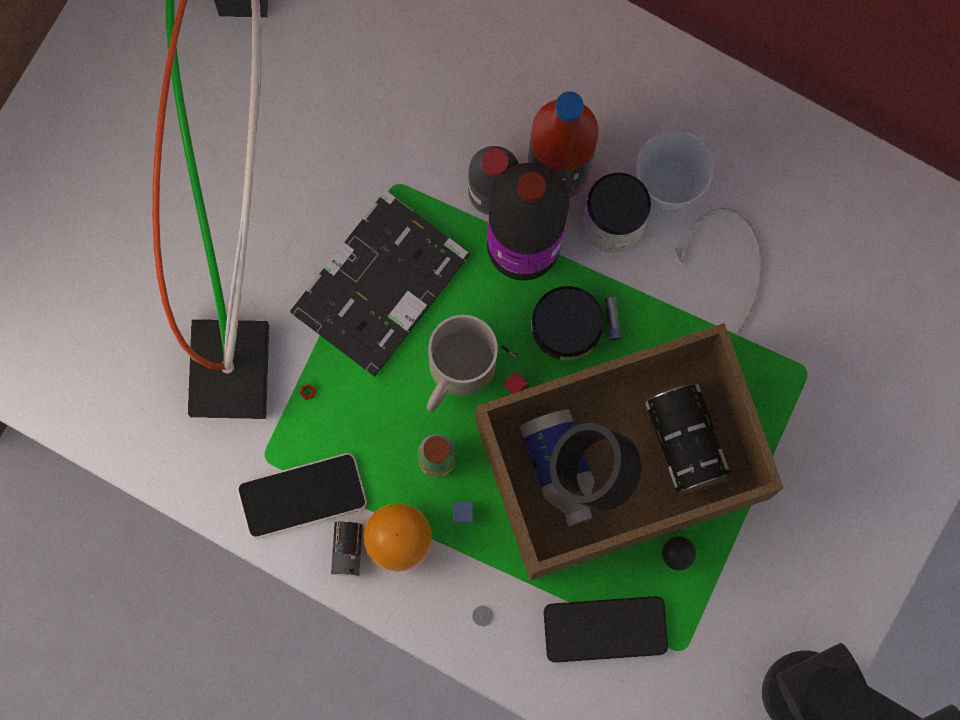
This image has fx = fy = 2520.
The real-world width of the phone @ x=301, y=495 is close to 0.07 metres.
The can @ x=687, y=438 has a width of 0.06 metres.
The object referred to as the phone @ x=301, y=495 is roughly 0.14 metres long.
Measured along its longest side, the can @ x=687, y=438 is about 0.12 metres.
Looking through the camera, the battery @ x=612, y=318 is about 2.99 metres away.
